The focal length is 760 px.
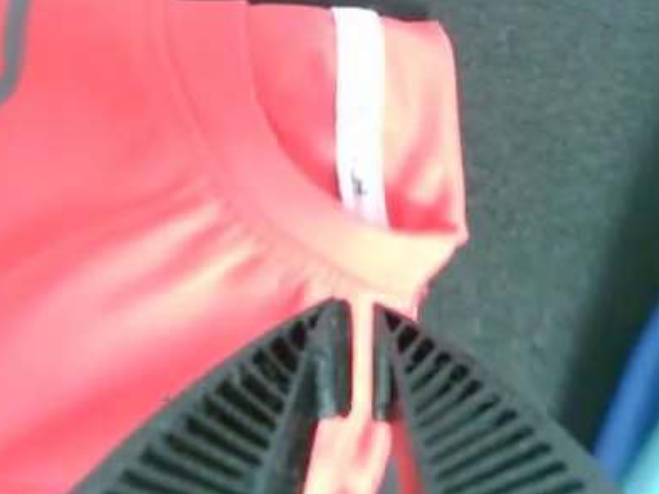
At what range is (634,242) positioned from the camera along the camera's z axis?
19.5 cm

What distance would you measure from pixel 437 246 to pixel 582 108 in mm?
53

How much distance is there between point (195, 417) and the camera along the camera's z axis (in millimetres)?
101

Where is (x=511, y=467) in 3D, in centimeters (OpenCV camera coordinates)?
(2.2, 2.7, 9.1)

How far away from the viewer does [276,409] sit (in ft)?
0.352

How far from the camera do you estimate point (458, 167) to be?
7.49 inches

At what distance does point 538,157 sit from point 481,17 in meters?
0.039

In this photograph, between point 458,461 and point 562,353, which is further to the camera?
point 562,353

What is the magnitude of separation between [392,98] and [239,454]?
0.114 meters

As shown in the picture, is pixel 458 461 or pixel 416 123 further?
pixel 416 123

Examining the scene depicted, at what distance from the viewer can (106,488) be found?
92 mm

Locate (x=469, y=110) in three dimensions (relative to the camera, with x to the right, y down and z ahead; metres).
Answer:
(0.036, -0.035, 0.190)

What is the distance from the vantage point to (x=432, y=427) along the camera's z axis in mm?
99

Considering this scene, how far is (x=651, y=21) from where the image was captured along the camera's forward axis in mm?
192

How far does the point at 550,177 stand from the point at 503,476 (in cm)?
11.9

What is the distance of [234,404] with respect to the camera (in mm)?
106

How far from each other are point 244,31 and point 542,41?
76 millimetres

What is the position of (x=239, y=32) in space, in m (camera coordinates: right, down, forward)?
(-0.022, -0.052, 0.185)

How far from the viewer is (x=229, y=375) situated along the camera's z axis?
11.0cm

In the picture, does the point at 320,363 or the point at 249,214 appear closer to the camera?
the point at 320,363

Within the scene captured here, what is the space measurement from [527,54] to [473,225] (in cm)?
4.7
